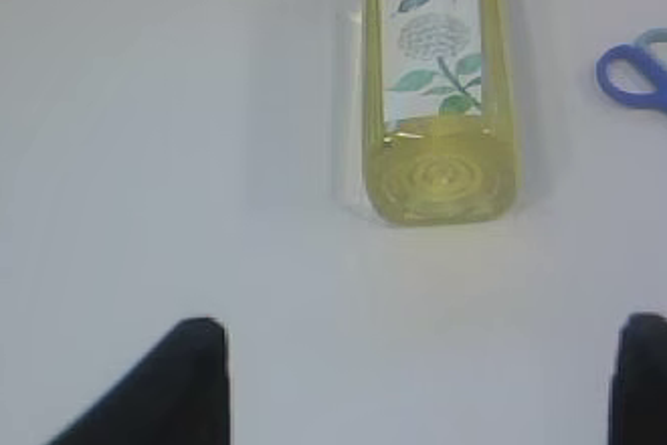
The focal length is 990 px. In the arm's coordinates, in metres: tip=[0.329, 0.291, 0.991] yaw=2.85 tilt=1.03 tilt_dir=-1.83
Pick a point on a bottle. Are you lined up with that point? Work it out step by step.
Bottle: pixel (437, 43)
Where the gripper would land if it went straight down: below the image
Error right in the image ≈ 0.003 m
Error up in the image ≈ 0.215 m
Image right, in the arm's axes = (cos(yaw), sin(yaw)) = (cos(2.85), sin(2.85)) = (-0.958, 0.287)
Image up, in the arm's axes = (-sin(yaw), cos(yaw)) = (-0.287, -0.958)
Move = error right × image right + error up × image up = 0.003 × (-0.958, 0.287) + 0.215 × (-0.287, -0.958) = (-0.065, -0.205) m
Target = tip + move = (0.329, 0.291) + (-0.065, -0.205) = (0.264, 0.086) m
Distance to move = √((-0.065)² + (-0.205)²) = 0.215 m
Lined up (within 0.02 m)? 0.215 ≥ 0.02, so no
